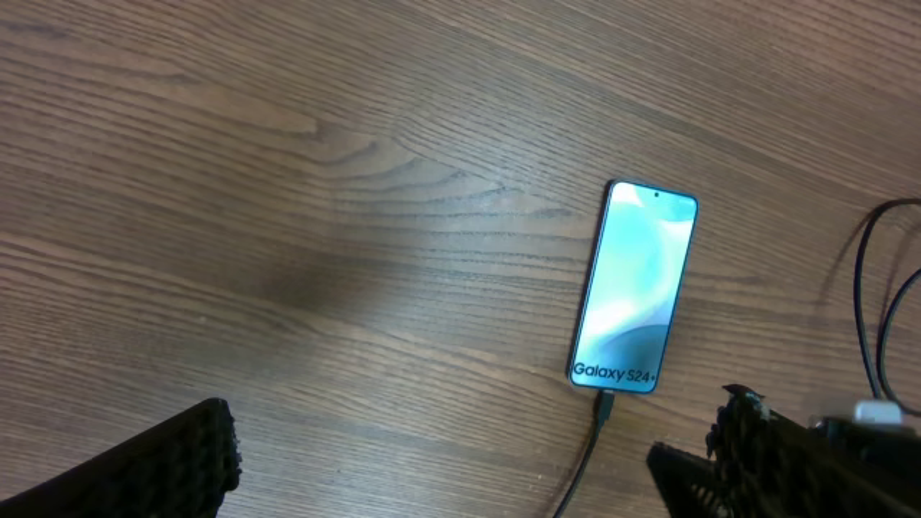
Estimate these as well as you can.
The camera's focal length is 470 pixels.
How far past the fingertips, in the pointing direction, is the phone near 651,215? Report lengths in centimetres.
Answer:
Roughly 25.4cm.
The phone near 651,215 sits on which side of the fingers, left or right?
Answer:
Right.
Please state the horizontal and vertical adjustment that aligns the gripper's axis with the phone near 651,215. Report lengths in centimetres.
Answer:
14.0cm right and 4.9cm down.
